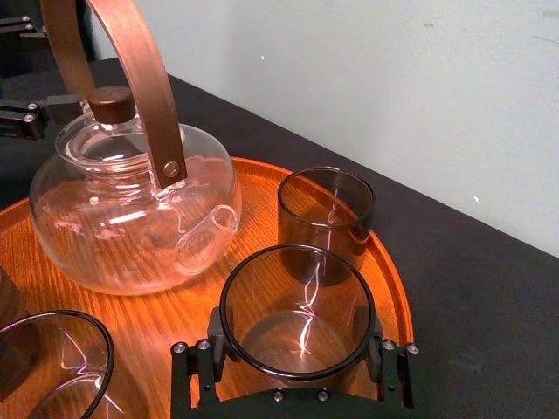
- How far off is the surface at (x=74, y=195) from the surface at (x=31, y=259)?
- 108 mm
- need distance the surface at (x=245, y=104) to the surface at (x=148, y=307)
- 361 mm
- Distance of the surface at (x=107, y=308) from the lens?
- 235 mm
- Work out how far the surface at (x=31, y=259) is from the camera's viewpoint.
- 272 mm
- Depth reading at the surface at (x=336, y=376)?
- 146 mm
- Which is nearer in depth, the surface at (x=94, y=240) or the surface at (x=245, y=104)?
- the surface at (x=94, y=240)
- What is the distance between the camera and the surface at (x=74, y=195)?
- 208 mm
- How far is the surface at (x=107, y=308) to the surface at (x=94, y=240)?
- 57 mm
